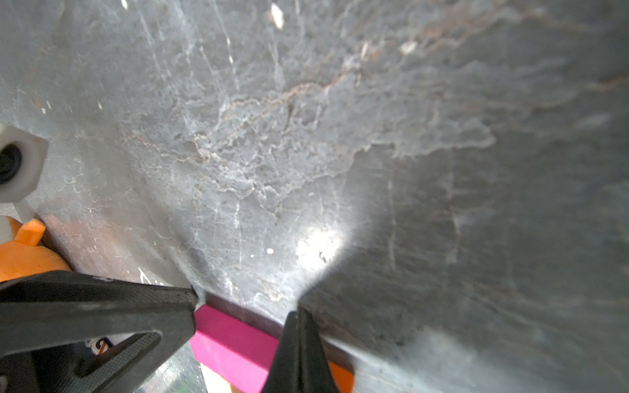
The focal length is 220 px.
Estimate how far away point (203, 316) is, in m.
0.126
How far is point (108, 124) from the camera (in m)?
0.121
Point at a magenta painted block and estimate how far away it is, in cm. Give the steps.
Pixel: (232, 347)
Edges: (217, 373), (242, 322)
Apparent span = sqrt((242 - 217)^2 + (373 - 322)^2) = 57 px
True span: about 3.0 cm
Distance from the camera = focal length * true span / apparent span = 220 * 3.0 / 57 = 11.6 cm
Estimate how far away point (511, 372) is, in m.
0.062
